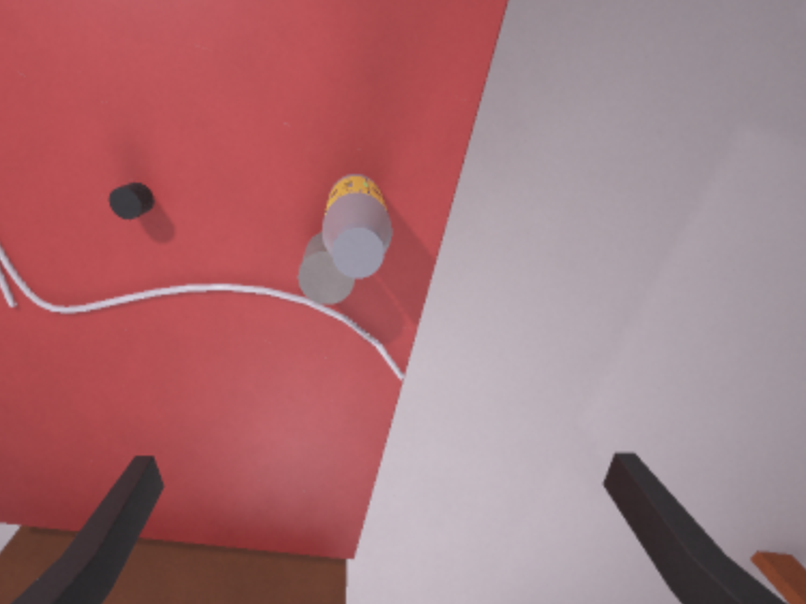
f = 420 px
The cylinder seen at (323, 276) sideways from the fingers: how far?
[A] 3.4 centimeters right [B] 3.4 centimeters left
B
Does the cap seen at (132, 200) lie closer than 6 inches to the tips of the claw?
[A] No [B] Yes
A
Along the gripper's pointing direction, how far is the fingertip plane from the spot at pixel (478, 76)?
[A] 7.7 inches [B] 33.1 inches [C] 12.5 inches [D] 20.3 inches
C
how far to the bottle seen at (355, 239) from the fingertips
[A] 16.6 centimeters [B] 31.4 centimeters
A
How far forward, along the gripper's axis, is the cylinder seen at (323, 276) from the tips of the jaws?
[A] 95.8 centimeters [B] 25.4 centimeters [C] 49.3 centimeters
B
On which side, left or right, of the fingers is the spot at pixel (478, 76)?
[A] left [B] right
B
